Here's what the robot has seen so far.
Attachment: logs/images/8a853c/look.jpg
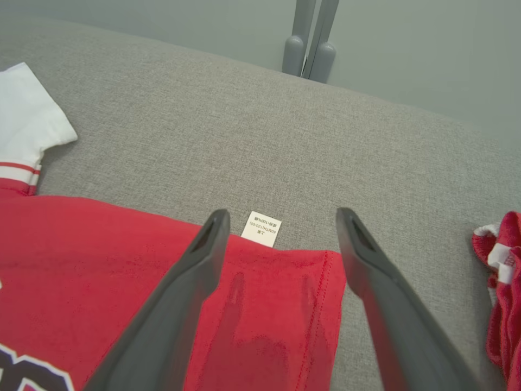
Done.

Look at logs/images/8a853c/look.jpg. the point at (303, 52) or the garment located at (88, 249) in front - The garment located at (88, 249).
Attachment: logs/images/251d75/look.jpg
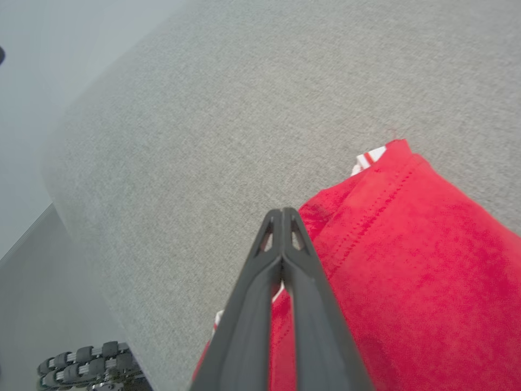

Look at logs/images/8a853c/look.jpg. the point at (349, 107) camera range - 30.2 cm.
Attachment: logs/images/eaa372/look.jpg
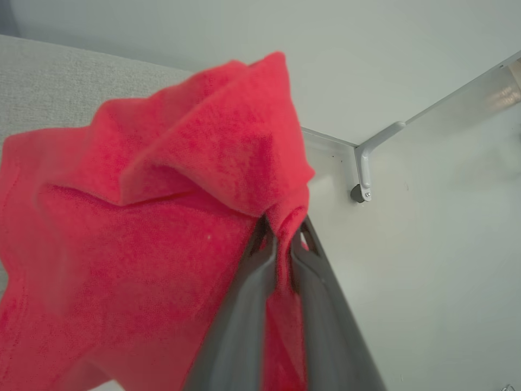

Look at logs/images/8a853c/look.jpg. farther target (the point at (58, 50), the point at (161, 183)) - The point at (58, 50).
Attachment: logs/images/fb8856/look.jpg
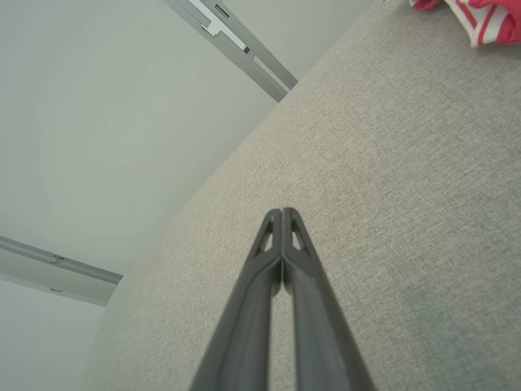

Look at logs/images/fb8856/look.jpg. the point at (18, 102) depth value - 67.5 cm.
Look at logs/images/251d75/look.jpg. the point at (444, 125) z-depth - 17.4 cm.
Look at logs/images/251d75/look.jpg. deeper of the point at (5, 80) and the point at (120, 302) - The point at (5, 80).
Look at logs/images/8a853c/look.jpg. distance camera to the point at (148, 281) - 18.4 cm.
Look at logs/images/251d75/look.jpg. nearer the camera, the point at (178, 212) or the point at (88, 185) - The point at (178, 212).
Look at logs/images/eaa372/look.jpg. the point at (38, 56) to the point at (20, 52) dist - 1.4 cm.
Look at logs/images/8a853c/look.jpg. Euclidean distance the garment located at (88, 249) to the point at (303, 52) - 57.5 cm.
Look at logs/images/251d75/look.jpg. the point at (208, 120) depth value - 25.4 cm.
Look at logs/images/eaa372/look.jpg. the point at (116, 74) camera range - 27.5 cm.
